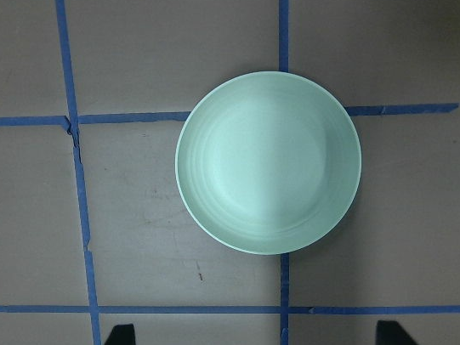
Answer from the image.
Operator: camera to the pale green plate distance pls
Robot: 44.7 cm
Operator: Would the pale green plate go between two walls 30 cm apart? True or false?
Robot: true
